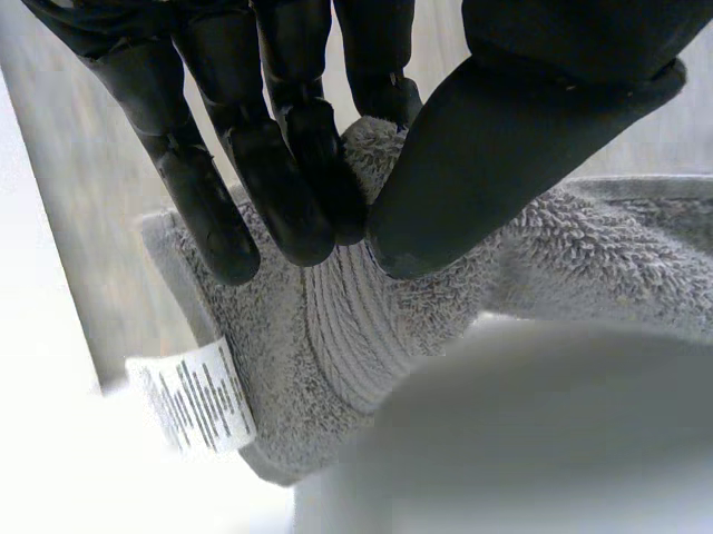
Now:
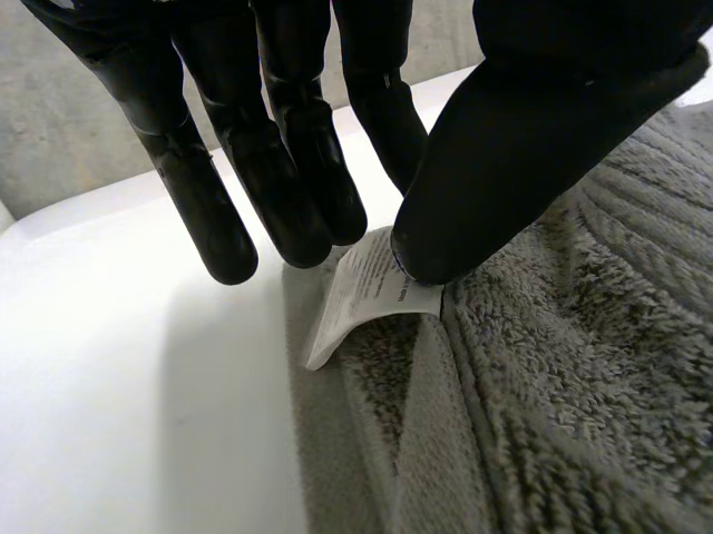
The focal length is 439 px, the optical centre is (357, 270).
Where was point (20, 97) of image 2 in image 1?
[134, 299]
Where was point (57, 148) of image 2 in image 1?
[148, 336]
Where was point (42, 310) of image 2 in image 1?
[107, 507]
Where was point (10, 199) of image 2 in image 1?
[103, 372]
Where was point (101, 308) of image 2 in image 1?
[149, 517]
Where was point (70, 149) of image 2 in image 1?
[158, 338]
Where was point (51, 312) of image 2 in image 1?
[113, 511]
